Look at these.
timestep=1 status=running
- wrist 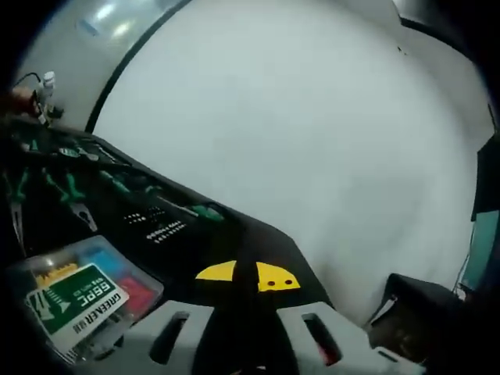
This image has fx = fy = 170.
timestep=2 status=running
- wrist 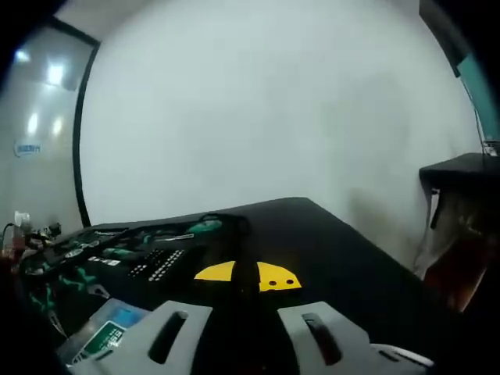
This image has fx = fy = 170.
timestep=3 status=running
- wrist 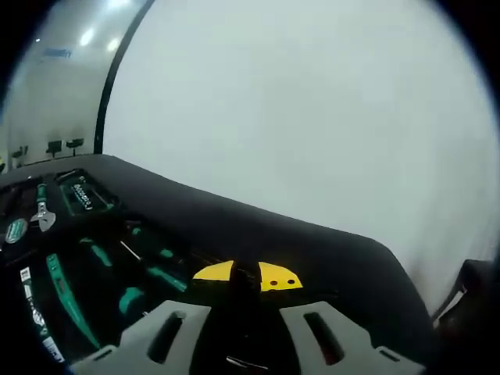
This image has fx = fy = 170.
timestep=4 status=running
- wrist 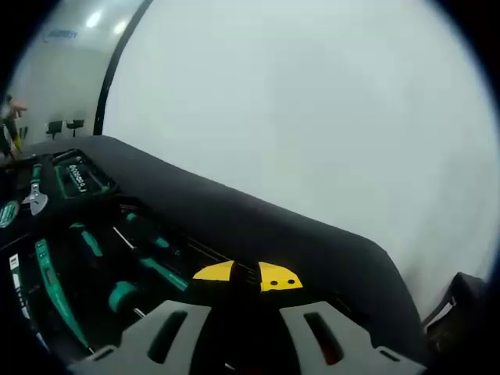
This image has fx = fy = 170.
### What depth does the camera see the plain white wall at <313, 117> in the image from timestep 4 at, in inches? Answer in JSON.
{"result_in": 11.6}

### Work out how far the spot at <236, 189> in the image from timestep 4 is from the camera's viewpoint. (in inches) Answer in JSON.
{"result_in": 15.0}

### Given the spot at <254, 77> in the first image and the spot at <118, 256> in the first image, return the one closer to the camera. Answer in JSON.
{"result": "spot at <118, 256> in the first image"}

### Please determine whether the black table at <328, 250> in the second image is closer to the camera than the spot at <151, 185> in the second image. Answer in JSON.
{"result": true}

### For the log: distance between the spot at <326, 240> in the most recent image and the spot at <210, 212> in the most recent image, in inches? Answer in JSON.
{"result_in": 7.7}

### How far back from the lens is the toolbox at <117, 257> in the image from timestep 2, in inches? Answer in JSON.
{"result_in": 7.2}

